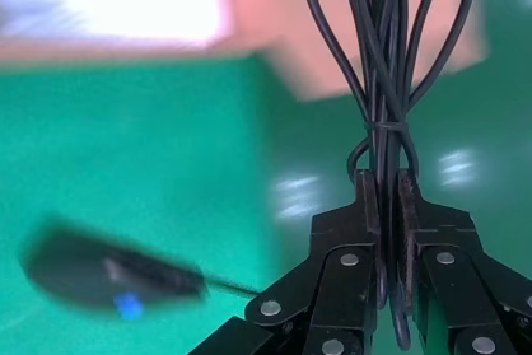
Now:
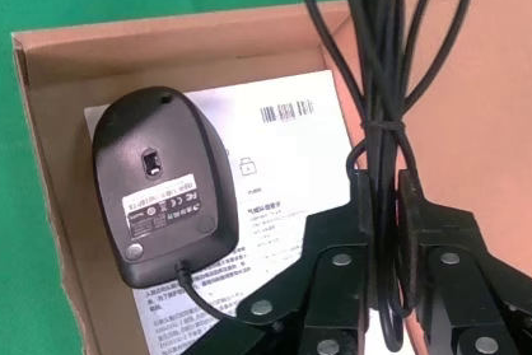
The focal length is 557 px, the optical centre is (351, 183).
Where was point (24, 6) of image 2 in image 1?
out of view
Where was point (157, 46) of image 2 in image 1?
out of view
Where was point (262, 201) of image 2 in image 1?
out of view
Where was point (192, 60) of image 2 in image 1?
out of view
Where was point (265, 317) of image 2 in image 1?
on the gripper
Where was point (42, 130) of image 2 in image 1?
out of view
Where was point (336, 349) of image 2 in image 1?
on the gripper
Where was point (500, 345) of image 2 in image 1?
on the gripper
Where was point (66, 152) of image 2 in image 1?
out of view
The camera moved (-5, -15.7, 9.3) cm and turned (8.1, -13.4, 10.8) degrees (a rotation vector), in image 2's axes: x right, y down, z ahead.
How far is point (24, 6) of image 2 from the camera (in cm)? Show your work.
Match in image 1: out of view, so can't triangulate
Depth by eye ~ 28.3 cm
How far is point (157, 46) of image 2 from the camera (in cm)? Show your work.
Match in image 1: out of view, so can't triangulate
Depth by eye ~ 28.4 cm
